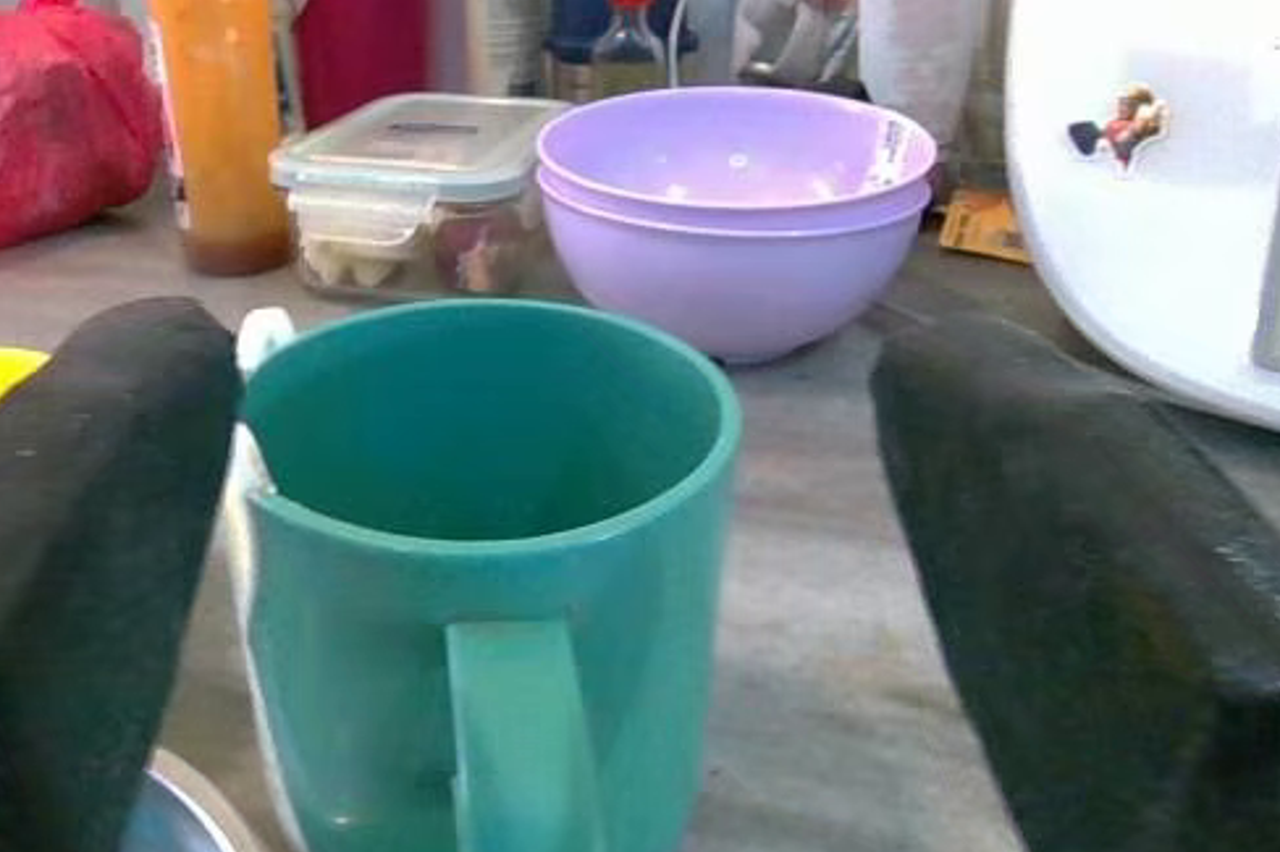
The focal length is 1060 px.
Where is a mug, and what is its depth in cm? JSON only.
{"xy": [486, 567], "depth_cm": 13.5}
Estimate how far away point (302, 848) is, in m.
0.162
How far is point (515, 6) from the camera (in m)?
0.623
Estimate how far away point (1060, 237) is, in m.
0.329
